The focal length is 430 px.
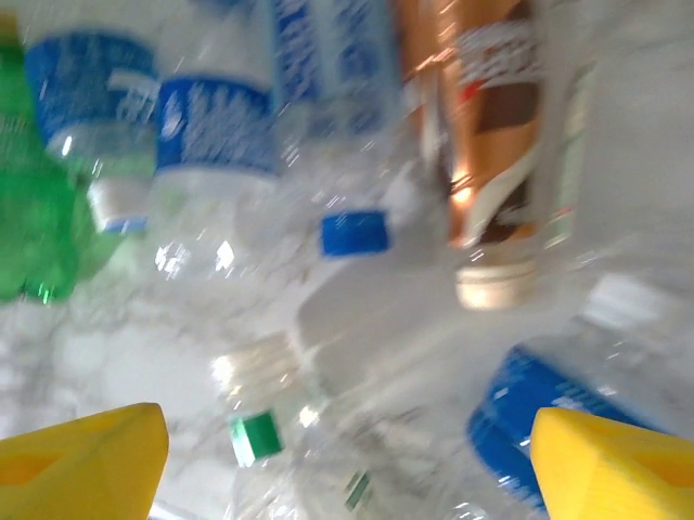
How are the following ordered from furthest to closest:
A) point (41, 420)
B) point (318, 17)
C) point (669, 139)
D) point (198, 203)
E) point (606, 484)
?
point (41, 420), point (198, 203), point (669, 139), point (318, 17), point (606, 484)

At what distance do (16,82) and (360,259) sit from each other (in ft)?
0.68

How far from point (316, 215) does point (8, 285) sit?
182 millimetres

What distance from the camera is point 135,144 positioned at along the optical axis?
0.20 metres

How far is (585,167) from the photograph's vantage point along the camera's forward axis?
20.0cm

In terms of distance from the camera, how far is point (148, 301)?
0.25 metres

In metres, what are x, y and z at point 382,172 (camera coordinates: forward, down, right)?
(0.193, -0.041, 0.016)

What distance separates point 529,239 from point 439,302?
2.14 inches

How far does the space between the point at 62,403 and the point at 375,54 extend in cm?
27.2

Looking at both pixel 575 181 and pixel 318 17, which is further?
pixel 575 181

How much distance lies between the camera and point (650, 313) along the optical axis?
0.625 feet

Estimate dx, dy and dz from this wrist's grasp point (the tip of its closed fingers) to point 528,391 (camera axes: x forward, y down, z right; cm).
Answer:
(6.2, 1.1, 6.6)

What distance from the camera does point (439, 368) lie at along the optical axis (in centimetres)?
21.4

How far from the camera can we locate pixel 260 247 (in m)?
0.23

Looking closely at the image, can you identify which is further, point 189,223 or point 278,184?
point 189,223

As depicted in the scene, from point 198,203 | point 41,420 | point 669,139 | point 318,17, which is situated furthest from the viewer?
point 41,420

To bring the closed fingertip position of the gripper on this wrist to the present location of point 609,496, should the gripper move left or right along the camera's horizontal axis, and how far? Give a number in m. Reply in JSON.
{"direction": "right", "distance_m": 0.041}

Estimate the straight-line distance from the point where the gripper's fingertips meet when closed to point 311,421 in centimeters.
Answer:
14.6

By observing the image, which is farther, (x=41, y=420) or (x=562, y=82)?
(x=41, y=420)

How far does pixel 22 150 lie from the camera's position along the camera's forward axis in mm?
215

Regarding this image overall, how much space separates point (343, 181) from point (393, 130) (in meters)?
0.03

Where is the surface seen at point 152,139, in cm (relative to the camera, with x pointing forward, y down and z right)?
(20.5, -6.0, -9.4)

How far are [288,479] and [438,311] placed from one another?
0.12 meters

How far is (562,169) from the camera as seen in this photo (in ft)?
0.66

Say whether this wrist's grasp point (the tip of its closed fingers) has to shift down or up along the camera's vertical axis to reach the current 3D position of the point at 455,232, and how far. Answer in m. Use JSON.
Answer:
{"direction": "up", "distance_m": 0.049}

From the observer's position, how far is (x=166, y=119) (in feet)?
0.61

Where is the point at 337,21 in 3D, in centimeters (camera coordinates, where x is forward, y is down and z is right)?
(16.9, -9.7, -0.4)
